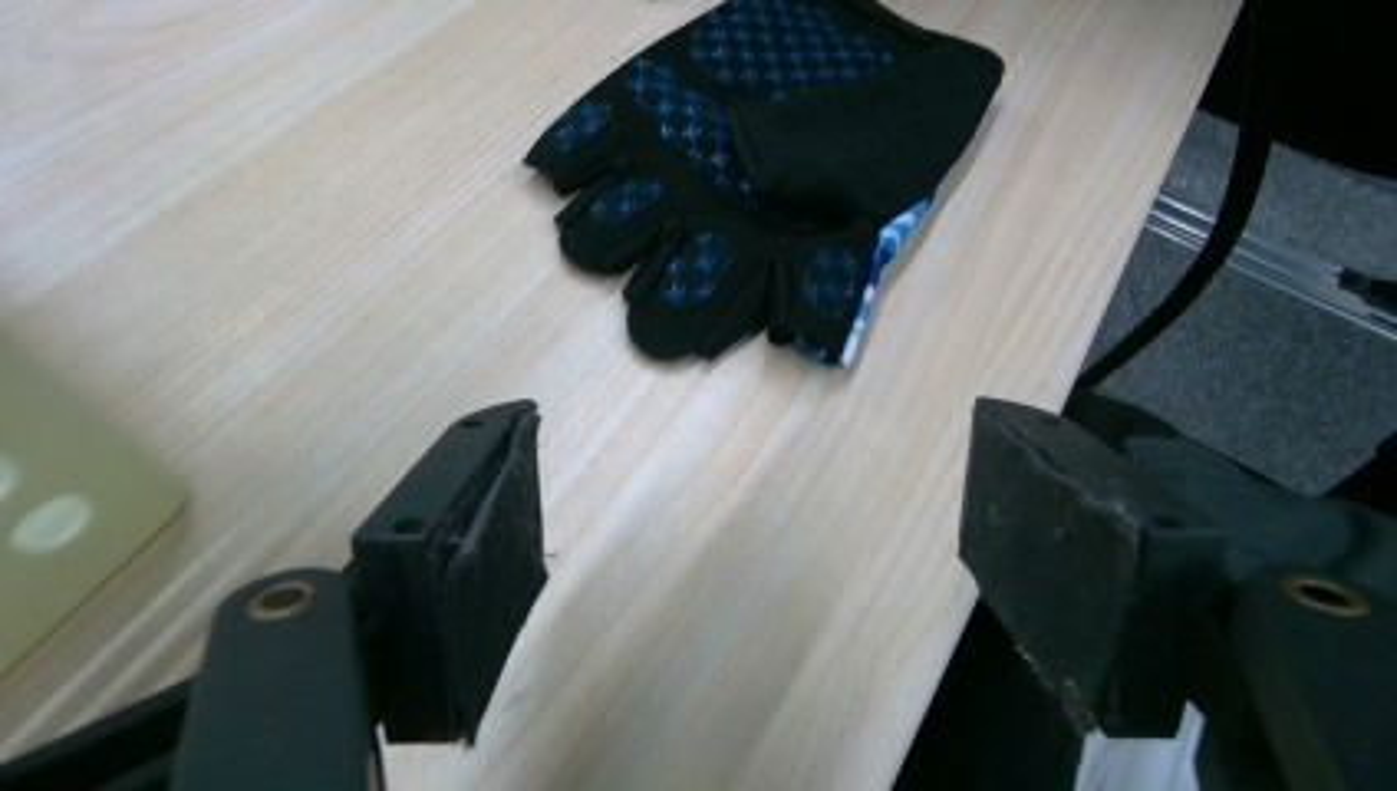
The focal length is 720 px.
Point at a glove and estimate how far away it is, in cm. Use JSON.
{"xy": [752, 156], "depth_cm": 15.8}
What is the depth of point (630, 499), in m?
0.14
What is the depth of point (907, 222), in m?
0.16
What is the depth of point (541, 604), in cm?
12.4
